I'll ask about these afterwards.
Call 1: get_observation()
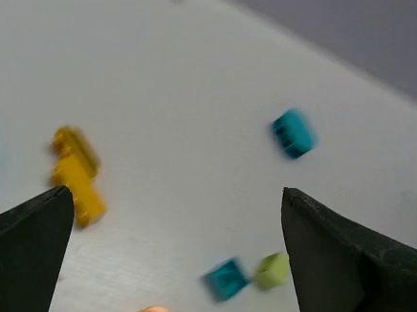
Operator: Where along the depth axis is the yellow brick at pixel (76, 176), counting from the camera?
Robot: 354 mm
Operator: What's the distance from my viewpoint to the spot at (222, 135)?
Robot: 496 mm
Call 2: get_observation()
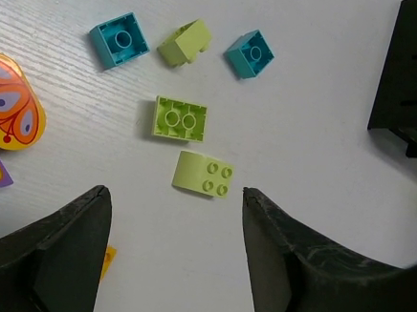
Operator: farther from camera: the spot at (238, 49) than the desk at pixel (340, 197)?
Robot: no
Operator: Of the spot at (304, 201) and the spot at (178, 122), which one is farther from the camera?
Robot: the spot at (304, 201)
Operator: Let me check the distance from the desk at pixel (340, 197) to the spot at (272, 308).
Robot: 396 mm
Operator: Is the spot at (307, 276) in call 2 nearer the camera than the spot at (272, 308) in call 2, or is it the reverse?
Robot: the spot at (307, 276) in call 2
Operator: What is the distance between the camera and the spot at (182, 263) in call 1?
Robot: 394 mm
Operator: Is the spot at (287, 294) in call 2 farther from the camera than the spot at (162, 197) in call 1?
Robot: no
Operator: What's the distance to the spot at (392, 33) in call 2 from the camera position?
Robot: 507 mm
